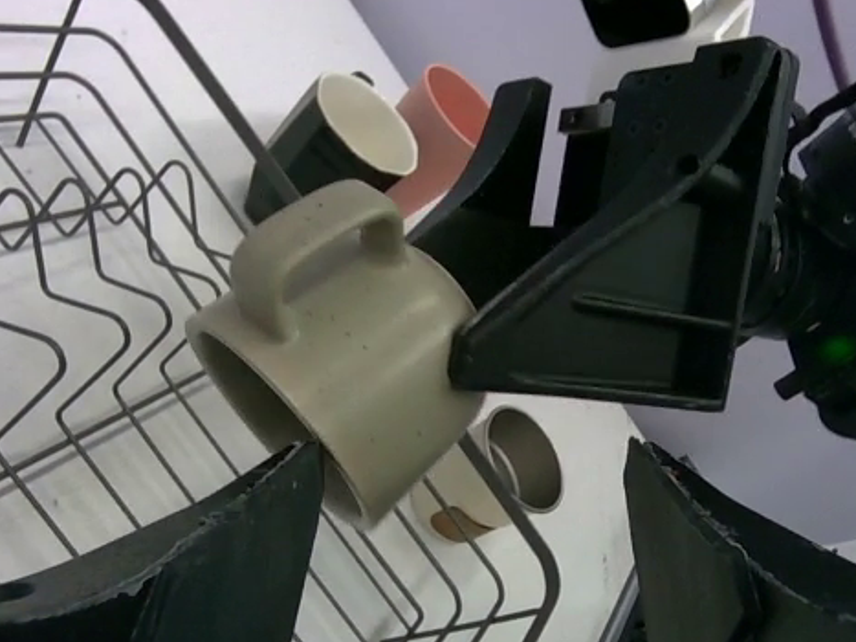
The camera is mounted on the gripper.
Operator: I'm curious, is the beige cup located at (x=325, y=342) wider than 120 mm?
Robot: no
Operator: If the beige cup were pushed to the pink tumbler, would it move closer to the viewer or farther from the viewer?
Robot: farther
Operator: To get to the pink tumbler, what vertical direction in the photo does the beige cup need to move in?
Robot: up
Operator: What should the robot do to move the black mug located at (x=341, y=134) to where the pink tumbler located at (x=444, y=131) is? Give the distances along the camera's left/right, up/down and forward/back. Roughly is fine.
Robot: right by 56 mm, up by 32 mm, forward by 89 mm
